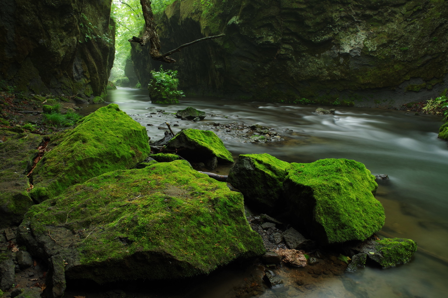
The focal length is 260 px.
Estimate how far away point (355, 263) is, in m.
2.689
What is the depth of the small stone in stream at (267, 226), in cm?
334.0
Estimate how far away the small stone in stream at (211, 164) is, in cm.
531.4
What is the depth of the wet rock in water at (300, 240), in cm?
297.3
